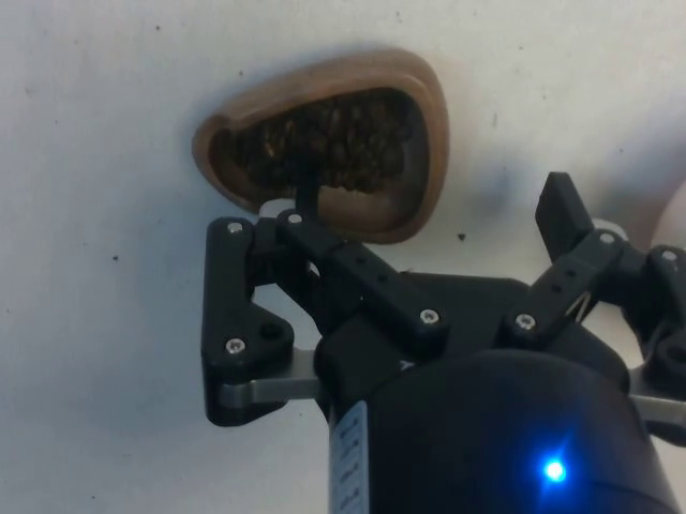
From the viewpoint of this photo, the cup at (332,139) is 10.0in away.
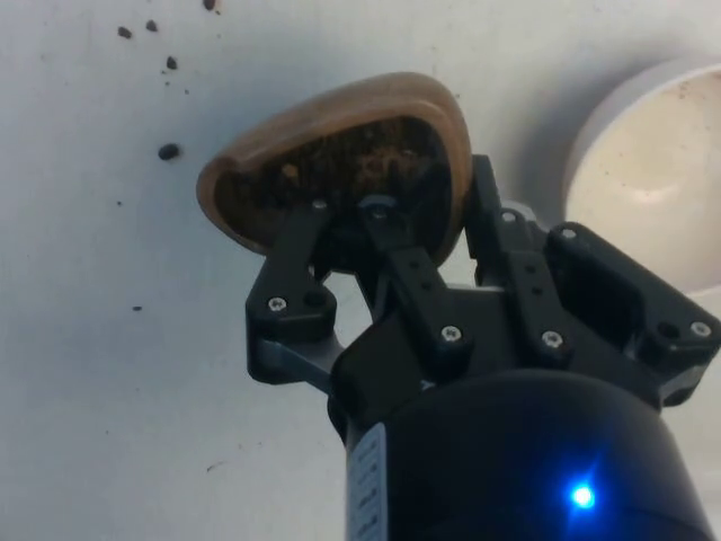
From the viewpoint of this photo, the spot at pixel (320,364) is 5.9in away.
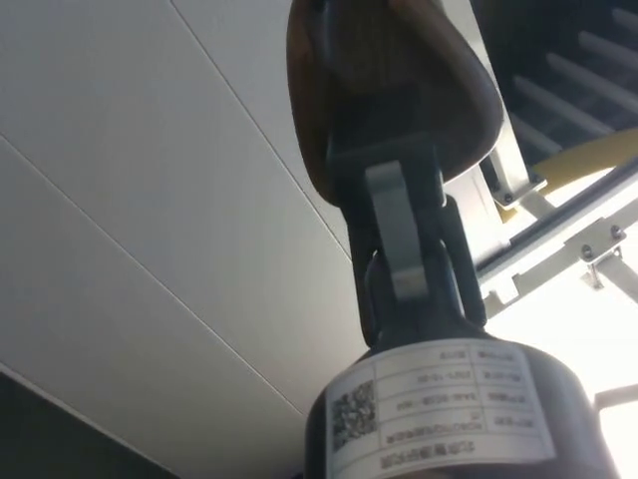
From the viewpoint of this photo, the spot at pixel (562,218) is 57.4in away.
